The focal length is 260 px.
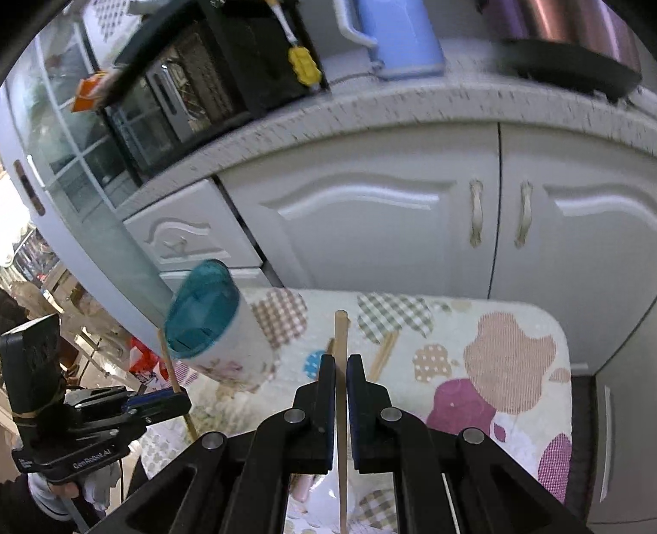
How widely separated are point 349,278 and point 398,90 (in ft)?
1.159

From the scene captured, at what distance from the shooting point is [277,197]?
42.6 centimetres

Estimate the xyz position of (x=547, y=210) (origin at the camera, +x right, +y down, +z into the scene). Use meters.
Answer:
(0.298, -0.089, 0.266)

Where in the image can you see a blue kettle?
(397, 30)

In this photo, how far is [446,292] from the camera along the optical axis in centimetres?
45.1

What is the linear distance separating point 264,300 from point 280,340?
96mm

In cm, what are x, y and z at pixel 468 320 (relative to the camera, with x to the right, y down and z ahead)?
(17.4, 6.4, 29.2)

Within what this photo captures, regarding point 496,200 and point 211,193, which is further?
point 211,193

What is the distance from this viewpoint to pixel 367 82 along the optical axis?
514 millimetres

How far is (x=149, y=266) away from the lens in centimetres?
73.0

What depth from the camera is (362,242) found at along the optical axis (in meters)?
0.435

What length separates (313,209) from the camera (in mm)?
421

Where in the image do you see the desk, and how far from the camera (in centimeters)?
(518, 363), 22.6 centimeters

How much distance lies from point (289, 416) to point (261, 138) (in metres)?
0.347

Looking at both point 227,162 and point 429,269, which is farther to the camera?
point 429,269

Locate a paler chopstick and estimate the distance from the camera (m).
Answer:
(341, 335), 0.111 m

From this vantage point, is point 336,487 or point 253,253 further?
point 253,253

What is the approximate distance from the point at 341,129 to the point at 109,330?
5.311ft

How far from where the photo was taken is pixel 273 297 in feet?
1.438

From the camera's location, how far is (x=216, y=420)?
29.4 cm
